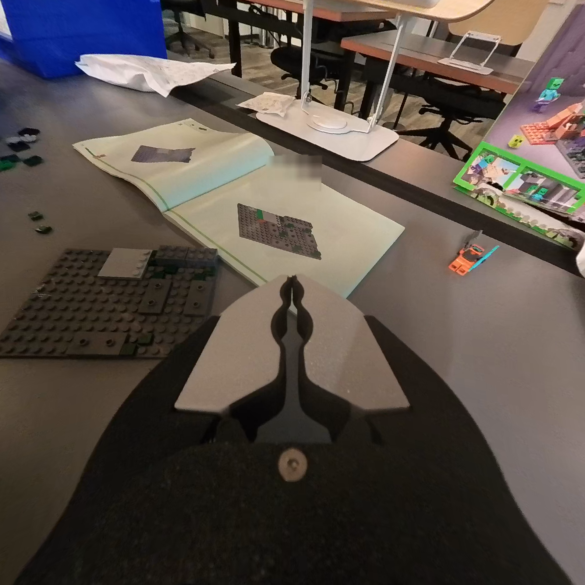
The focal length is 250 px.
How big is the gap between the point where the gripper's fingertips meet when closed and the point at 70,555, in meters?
0.122

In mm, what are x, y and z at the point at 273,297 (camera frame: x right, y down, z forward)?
(-8, 2, 106)

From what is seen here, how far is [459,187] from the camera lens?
350 mm

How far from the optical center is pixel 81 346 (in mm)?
161

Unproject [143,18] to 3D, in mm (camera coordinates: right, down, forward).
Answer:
(-303, -558, 500)

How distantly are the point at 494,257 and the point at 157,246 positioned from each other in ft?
1.145

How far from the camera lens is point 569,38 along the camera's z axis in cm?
23.5

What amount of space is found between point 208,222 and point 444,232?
0.874 feet

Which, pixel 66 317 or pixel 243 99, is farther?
pixel 243 99

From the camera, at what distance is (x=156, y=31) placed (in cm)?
53.1

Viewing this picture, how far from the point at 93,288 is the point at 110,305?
0.027 m

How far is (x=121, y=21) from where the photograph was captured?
1.561ft

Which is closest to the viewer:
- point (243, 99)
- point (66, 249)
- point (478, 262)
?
point (66, 249)

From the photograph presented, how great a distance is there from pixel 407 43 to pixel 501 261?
1.820 meters

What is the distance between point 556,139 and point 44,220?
532mm

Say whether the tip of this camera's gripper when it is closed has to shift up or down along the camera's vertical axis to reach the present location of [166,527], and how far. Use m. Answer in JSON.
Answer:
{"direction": "down", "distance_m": 0.048}

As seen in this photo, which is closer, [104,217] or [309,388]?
[309,388]

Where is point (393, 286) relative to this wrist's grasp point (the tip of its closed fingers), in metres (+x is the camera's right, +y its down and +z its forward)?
(0.094, 0.003, 0.084)

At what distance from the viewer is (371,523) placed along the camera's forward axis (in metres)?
0.042

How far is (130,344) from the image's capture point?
0.164 m

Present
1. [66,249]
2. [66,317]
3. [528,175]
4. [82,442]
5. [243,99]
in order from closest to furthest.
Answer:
[82,442], [66,317], [66,249], [528,175], [243,99]

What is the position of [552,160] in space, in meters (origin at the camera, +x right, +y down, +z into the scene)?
(0.291, -0.148, 0.275)

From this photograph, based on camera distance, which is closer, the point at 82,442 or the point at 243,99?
the point at 82,442

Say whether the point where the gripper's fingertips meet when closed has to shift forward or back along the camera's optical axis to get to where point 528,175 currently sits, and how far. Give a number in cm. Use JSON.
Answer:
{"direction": "forward", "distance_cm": 14.9}

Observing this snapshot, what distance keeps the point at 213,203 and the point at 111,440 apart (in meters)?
0.255

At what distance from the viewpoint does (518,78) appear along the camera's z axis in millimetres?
1070

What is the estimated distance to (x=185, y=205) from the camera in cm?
26.3
